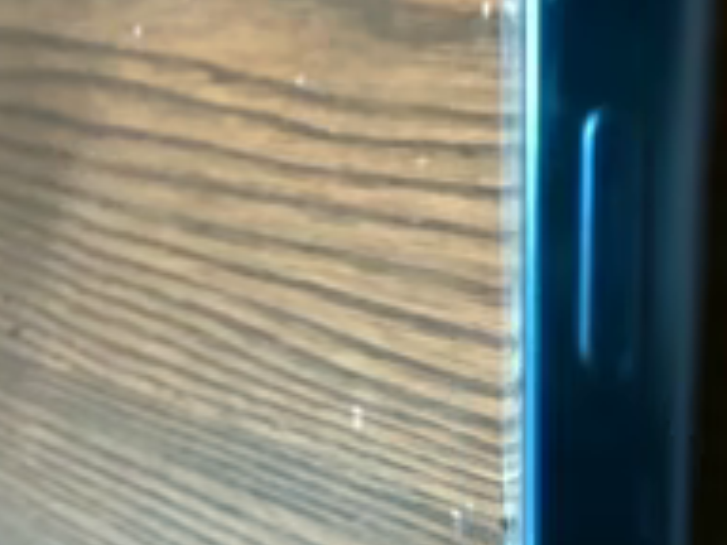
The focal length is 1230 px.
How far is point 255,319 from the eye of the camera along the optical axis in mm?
182

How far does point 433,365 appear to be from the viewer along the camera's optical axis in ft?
0.502

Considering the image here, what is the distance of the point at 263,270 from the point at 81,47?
0.052m

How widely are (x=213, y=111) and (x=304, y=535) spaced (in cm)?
6.2

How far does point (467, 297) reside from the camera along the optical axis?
5.74 inches

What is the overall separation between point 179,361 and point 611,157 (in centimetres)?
15.0

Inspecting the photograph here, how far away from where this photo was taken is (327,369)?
0.171m

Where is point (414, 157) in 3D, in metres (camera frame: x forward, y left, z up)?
(0.148, -0.007, 0.014)

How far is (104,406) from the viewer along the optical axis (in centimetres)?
22.5

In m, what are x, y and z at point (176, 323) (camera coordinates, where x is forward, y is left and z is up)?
(0.199, 0.028, -0.008)

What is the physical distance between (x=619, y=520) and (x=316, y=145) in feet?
0.353

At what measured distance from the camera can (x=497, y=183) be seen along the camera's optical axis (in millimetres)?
138

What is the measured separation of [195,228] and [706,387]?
0.092m

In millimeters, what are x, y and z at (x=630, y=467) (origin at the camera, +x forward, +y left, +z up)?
(60, -13, -10)

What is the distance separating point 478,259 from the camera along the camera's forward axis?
0.469 ft

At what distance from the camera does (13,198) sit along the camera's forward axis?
9.25 inches

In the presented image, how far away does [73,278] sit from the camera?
0.733 feet
